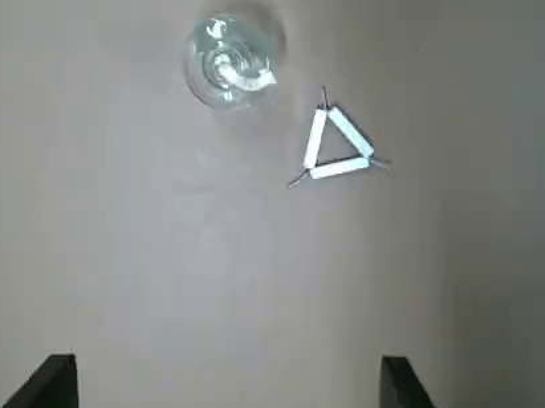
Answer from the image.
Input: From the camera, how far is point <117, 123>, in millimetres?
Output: ~489 millimetres
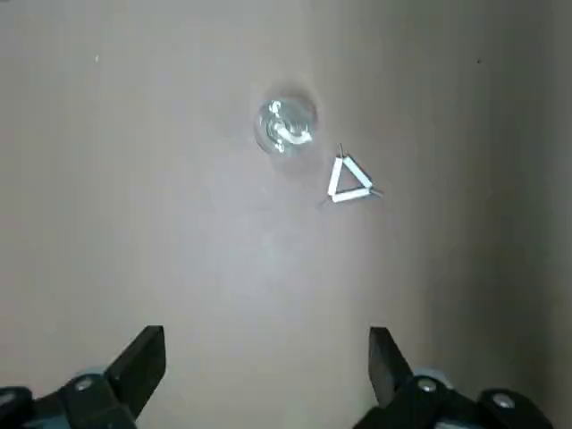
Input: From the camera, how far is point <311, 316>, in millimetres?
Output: ~591 millimetres
